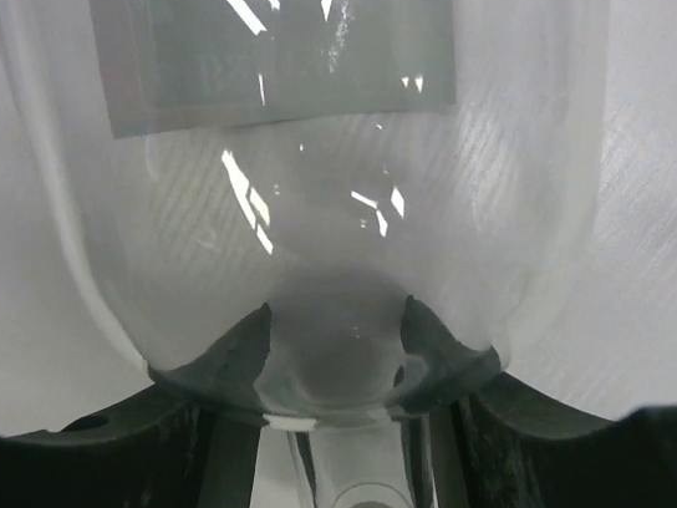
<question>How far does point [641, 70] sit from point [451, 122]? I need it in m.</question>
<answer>Around 0.052 m.</answer>
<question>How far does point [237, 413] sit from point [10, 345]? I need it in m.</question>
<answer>Around 0.098 m.</answer>
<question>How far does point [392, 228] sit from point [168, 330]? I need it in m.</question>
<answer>Around 0.076 m.</answer>
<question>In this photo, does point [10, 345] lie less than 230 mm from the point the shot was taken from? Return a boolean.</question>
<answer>True</answer>
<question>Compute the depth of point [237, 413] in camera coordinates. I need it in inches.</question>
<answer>Around 4.2 in.</answer>
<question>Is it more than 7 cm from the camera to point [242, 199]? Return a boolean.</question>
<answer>True</answer>
